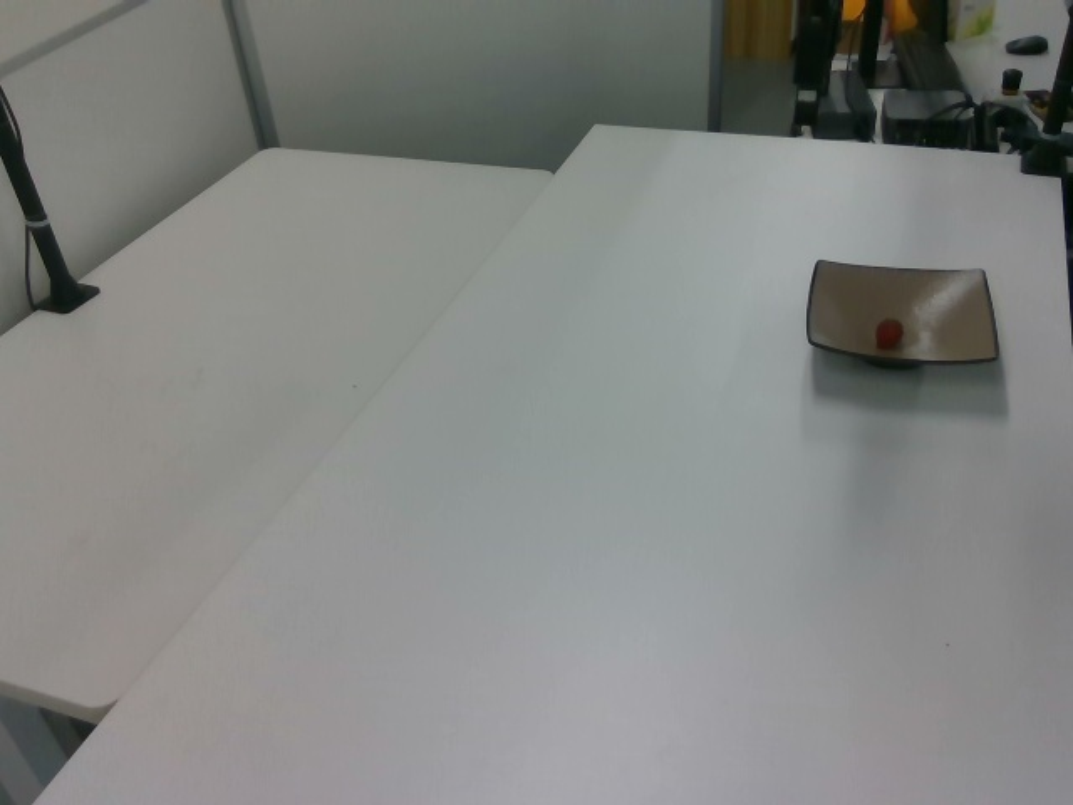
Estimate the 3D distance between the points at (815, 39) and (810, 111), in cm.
7.2
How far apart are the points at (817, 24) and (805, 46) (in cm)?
2.1
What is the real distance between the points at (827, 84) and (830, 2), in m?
0.128
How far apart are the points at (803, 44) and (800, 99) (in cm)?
5.7
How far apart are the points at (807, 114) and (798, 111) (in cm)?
0.9
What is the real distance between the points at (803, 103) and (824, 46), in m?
0.061
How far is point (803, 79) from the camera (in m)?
0.950
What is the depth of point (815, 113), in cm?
98.7
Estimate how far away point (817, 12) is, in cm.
94.8
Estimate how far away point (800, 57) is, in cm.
94.2
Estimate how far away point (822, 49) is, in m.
0.932
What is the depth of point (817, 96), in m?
0.977
